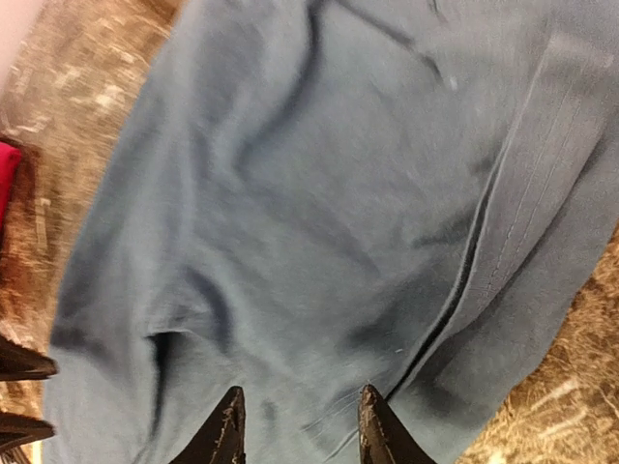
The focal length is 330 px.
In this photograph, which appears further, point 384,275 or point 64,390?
point 64,390

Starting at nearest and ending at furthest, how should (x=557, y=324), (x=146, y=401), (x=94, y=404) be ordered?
(x=557, y=324), (x=146, y=401), (x=94, y=404)

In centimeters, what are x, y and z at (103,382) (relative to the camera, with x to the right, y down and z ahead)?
(-13.4, 10.1, 18.1)

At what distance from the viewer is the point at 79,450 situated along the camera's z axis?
202mm

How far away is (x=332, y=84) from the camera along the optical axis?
0.463 ft

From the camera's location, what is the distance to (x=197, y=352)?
157mm

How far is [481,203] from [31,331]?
1.236ft

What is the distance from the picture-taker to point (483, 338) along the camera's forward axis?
0.110 meters

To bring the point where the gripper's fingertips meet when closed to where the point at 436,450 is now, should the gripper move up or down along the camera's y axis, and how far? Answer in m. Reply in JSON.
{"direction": "down", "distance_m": 0.041}

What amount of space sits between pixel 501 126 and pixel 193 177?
14.9 centimetres

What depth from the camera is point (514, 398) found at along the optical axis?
10.2 cm

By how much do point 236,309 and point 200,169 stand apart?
74mm

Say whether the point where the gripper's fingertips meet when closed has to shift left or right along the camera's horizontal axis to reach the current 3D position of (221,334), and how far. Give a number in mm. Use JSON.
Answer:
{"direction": "left", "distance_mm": 38}

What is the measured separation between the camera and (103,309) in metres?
0.186

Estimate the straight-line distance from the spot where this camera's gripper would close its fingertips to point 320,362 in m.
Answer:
0.042

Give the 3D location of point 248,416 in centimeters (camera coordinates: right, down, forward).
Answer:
(-2.6, 9.0, 14.4)

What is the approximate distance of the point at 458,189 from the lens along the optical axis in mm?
118

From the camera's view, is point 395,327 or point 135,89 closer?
point 395,327

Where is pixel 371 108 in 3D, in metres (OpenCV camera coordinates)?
(0.030, -0.053, 0.134)

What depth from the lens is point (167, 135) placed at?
17.8 cm

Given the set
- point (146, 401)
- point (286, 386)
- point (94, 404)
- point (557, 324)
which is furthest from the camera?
point (94, 404)

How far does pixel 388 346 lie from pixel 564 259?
7.9 cm

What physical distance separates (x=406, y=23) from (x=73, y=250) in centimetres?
24.3

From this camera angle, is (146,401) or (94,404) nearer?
(146,401)

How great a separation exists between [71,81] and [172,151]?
0.190 meters

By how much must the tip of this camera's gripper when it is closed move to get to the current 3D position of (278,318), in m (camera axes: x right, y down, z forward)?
(-0.010, -0.014, 0.049)

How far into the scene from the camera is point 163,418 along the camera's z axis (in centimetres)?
15.8
